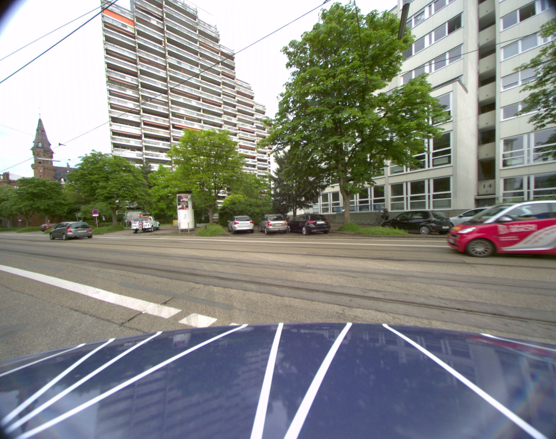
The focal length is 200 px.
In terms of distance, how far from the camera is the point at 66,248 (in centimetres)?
1223

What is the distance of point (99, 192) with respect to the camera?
25662 mm

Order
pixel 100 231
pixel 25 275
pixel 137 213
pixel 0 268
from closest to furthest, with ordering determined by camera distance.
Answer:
pixel 25 275
pixel 0 268
pixel 100 231
pixel 137 213

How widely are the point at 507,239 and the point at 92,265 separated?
42.9 ft

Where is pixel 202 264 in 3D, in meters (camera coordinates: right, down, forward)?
(-2.48, 1.49, 6.65)

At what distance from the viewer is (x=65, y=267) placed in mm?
7251

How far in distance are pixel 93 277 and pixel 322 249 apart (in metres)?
7.70

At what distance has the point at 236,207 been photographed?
2521 cm

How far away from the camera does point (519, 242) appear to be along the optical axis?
5.05 meters

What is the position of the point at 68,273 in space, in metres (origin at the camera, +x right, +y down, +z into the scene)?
(-6.44, 1.67, 6.32)

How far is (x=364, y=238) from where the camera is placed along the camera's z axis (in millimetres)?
11426

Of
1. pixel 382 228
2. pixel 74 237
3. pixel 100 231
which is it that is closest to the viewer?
pixel 382 228

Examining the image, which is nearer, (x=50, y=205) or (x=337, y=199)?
(x=337, y=199)

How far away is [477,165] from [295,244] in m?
23.5

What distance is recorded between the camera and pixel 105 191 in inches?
1008

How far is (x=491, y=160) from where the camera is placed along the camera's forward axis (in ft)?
81.6

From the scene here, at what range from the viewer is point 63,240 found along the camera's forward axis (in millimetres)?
18701

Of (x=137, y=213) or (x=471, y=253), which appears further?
(x=137, y=213)

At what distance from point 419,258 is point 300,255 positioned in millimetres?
3785

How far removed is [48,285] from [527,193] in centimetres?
3135

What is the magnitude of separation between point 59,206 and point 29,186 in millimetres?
5355

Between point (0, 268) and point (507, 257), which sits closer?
point (507, 257)

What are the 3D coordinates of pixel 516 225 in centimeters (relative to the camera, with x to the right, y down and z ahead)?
(679, 16, 563)
